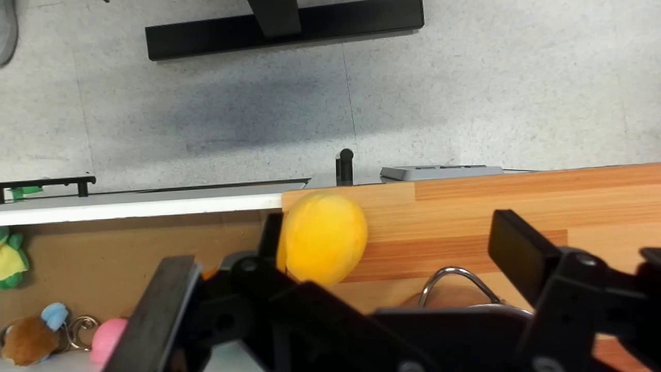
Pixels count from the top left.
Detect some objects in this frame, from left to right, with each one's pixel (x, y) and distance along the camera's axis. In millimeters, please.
black metal stand: [81, 182], 691 mm
pink plush toy: [105, 340], 380 mm
black metal stand: [272, 23], 734 mm

